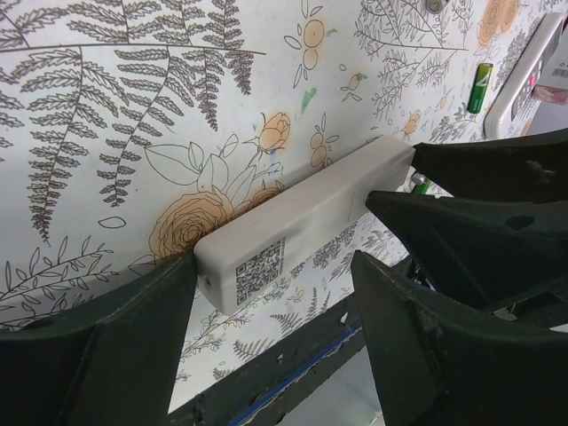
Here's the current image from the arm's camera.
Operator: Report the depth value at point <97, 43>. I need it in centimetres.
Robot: 9
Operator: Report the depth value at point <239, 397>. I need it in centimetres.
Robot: 25
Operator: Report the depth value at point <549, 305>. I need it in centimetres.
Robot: 15
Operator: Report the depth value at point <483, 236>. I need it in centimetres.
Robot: 15
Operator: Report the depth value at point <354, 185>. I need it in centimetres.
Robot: 18
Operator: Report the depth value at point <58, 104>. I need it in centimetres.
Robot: 9
